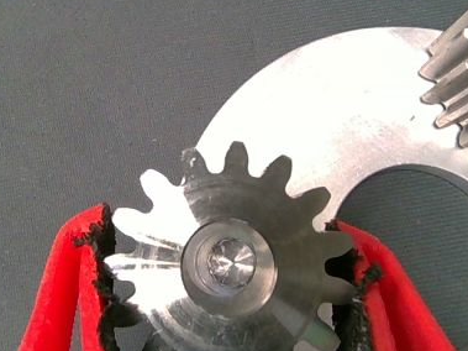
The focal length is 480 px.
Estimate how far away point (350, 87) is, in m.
0.137
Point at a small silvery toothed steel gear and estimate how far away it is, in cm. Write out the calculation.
Pixel: (226, 267)
Opposite edges: (133, 307), (346, 234)
Size in the image = sqrt((346 - 133)^2 + (307 - 234)^2) = 225 px
Actual size ≈ 3.8 cm
Distance = focal length * actual size / size in the image = 480 * 3.8 / 225 = 8.1 cm
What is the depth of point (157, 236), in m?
0.079
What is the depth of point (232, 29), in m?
0.152
